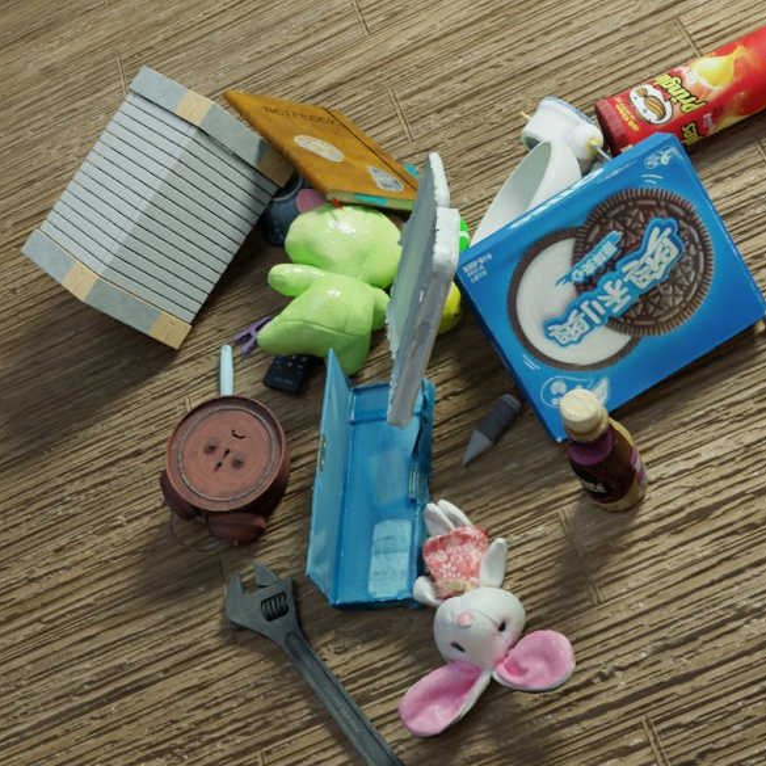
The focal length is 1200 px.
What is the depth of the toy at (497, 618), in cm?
104.6
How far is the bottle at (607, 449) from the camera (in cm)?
103.8
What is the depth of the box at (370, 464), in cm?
113.1
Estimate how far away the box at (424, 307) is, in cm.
111.5
